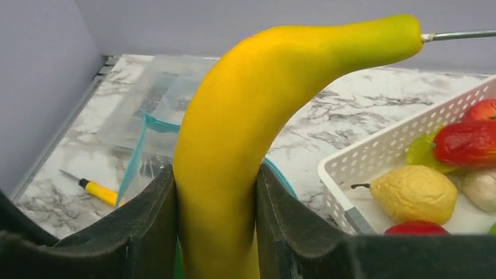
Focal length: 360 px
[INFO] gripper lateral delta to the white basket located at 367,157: Right by 17.1 cm.
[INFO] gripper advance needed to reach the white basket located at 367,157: 16.8 cm.
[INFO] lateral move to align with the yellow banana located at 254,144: Right by 1.3 cm.
